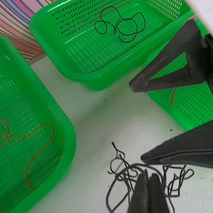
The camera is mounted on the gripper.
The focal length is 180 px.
From the camera, how far is the spot at pixel (38,28)?
Options: 933mm | 1951mm | 446mm | 213mm
446mm
Checking: how far is the spot at pixel (131,32) from my camera right now?
Options: 948mm | 512mm | 1756mm
512mm
Please tell me whether the spot at pixel (162,206) or the spot at pixel (134,20) is farther from the camera.
Options: the spot at pixel (162,206) | the spot at pixel (134,20)
the spot at pixel (134,20)
How far is the spot at pixel (113,192) located from the spot at pixel (153,12)?
Options: 125mm | 244mm | 478mm
478mm
I'm wondering how far the spot at pixel (134,20) is from the spot at pixel (195,183).
Options: 983mm | 447mm | 2161mm
447mm
